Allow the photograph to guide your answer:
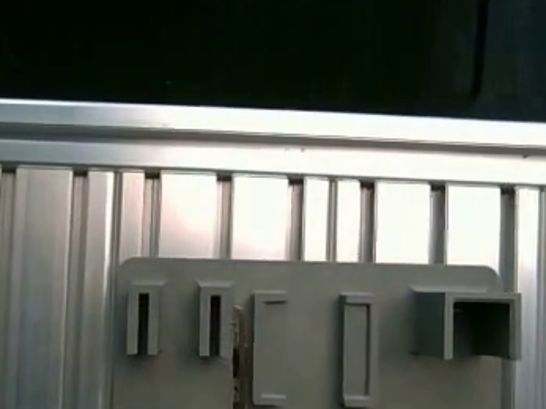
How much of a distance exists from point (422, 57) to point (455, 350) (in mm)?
953

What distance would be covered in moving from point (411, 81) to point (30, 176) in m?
0.976

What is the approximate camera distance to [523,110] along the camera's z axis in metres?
1.226

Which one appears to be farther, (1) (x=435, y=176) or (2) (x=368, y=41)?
(2) (x=368, y=41)

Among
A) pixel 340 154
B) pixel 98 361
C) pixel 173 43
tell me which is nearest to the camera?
pixel 98 361

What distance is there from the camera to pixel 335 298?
0.338 metres

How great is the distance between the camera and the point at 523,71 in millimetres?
1239

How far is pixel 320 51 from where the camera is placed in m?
1.192

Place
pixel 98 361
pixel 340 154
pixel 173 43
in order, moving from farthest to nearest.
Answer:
pixel 173 43
pixel 340 154
pixel 98 361

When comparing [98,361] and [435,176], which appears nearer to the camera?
[98,361]

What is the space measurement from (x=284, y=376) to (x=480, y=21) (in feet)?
3.352

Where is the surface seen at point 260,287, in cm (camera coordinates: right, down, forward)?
(-0.7, 4.4, 33.3)

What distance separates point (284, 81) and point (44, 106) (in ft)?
2.842

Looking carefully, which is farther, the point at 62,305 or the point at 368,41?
the point at 368,41

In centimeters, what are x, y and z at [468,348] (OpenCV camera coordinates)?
(10.5, 7.9, 34.6)

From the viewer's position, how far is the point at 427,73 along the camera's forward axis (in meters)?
1.212

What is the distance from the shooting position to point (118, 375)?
31.9 cm

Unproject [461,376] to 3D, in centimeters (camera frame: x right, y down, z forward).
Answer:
(10.2, 9.4, 34.4)

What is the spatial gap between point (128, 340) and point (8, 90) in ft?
3.107

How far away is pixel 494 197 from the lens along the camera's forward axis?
1.201 ft

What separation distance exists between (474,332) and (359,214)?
89mm

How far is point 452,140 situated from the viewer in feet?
1.199

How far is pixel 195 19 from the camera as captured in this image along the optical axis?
117.1 cm
